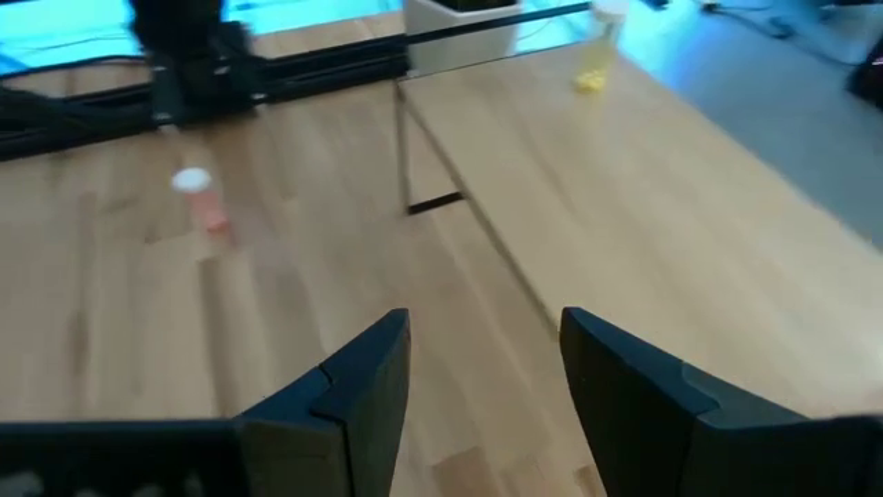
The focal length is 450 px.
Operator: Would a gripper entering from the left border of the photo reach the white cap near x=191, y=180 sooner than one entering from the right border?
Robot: yes
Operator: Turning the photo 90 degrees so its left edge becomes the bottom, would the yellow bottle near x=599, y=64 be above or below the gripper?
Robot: above
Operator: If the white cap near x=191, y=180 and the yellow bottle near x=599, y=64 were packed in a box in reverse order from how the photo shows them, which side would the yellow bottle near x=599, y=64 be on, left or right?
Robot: left
